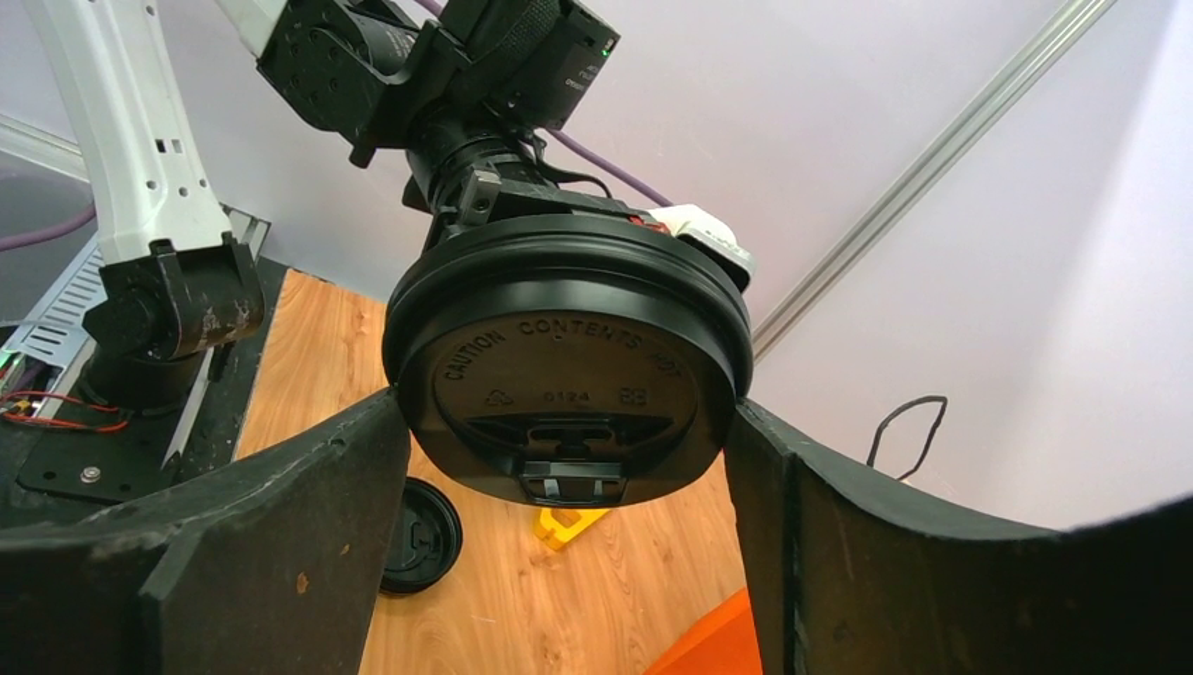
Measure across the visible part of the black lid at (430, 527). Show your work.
Physical size: about 8.4 cm
Edge pixels: (414, 592), (439, 491)
Apparent size = sqrt((439 - 414)^2 + (592 - 491)^2) = 104 px
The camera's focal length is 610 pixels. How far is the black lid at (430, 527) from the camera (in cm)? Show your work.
Distance = focal length * physical size / apparent size = 610 * 8.4 / 104 = 49.3 cm
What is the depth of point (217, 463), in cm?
46.4
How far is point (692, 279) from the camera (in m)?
0.114
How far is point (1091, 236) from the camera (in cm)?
68.4
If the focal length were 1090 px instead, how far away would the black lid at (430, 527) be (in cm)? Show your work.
Distance = focal length * physical size / apparent size = 1090 * 8.4 / 104 = 88.0 cm
